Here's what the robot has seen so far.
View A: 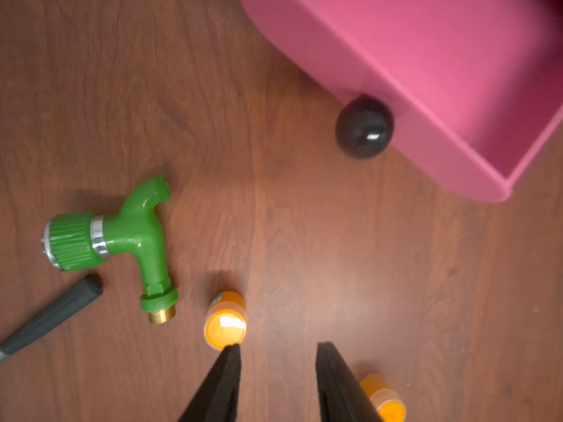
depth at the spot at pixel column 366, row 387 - 24.1 centimetres.
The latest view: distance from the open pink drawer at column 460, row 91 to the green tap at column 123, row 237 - 23.7 centimetres.
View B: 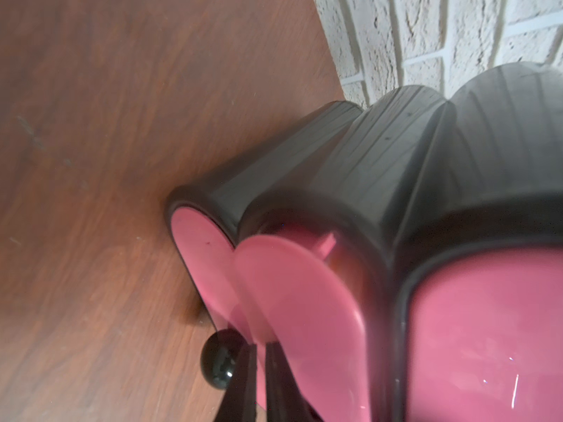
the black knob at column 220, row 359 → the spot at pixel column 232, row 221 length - 7.2 centimetres.
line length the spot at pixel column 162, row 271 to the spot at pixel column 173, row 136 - 7.4 centimetres.
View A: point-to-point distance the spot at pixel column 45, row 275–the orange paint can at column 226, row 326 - 15.1 centimetres.
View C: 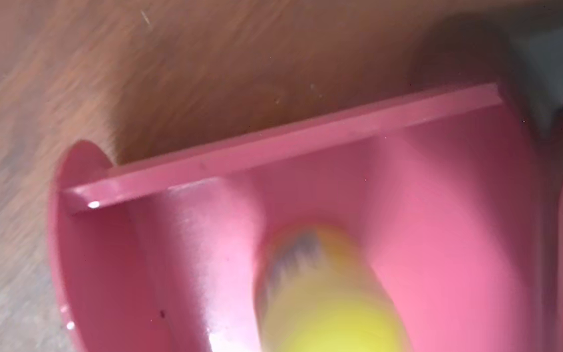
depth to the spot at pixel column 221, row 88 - 12.9 centimetres.
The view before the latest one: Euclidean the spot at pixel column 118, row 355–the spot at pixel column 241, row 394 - 9.6 centimetres.
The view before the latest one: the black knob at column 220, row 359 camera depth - 11.9 centimetres.
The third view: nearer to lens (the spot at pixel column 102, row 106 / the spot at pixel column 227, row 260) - The spot at pixel column 102, row 106.
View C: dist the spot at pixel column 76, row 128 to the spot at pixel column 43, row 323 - 5.4 centimetres.
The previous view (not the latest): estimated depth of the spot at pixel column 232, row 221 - 9.8 centimetres.
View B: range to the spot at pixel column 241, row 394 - 6.4 centimetres.
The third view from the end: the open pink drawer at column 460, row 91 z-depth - 14.1 centimetres.
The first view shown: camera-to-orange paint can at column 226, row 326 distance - 18.3 centimetres.
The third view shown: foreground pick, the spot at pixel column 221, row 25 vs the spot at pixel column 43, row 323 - The spot at pixel column 221, row 25.
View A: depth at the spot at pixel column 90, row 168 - 18.6 centimetres.
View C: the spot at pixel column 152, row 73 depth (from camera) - 12.4 centimetres.
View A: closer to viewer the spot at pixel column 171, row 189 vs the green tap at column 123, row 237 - The green tap at column 123, row 237.
